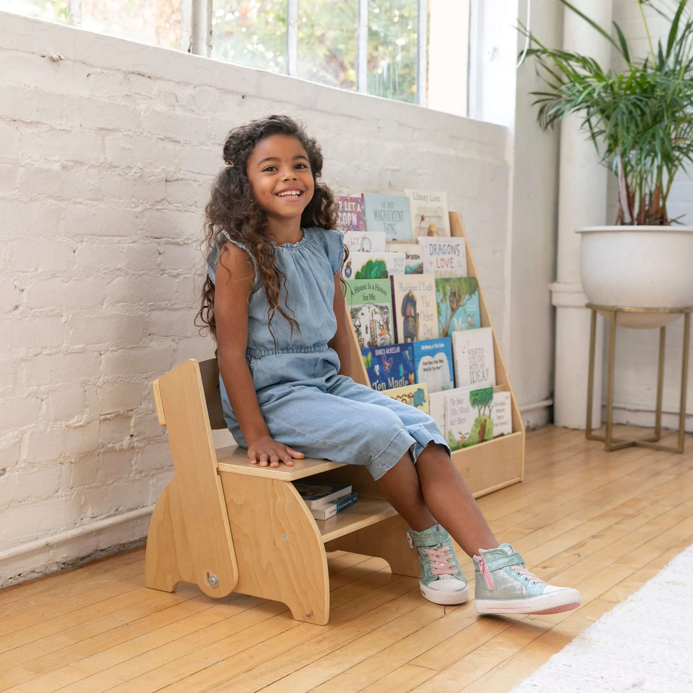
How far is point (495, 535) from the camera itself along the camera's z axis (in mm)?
2303

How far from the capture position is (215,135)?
230cm

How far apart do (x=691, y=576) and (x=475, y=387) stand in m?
1.02

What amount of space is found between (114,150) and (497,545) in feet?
4.15

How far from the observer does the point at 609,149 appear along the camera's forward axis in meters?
3.43

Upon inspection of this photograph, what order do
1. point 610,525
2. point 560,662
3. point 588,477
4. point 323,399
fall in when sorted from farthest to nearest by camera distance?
point 588,477, point 610,525, point 323,399, point 560,662

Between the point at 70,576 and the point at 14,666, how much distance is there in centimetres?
47

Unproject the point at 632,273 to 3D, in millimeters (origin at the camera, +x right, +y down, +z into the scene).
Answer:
(1098, -280, 3279)

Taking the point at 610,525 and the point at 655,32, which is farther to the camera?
the point at 655,32

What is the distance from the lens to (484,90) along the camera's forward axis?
358cm

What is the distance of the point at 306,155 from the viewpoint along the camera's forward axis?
198 cm

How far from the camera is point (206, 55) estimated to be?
243cm

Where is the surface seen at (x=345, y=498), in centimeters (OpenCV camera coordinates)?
(0, 34, 192)

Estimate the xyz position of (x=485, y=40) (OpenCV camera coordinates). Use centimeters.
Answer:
(58, -128, 356)

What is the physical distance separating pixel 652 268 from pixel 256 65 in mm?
1672

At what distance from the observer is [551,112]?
3586 mm

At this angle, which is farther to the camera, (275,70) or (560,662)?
(275,70)

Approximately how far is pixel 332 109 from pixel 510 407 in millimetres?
1158

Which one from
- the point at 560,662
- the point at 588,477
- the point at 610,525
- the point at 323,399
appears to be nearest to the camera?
the point at 560,662

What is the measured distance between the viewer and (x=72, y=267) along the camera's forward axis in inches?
77.7

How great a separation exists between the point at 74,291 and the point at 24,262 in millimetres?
142

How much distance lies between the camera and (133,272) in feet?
6.92

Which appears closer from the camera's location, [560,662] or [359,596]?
[560,662]
